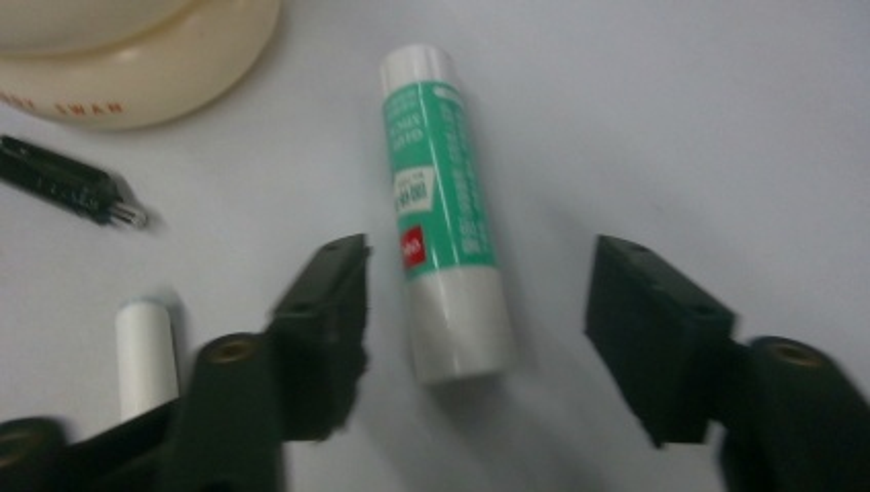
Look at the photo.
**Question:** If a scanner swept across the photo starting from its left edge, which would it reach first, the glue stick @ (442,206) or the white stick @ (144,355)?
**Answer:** The white stick.

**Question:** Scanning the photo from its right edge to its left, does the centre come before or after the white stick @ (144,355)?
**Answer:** Before.

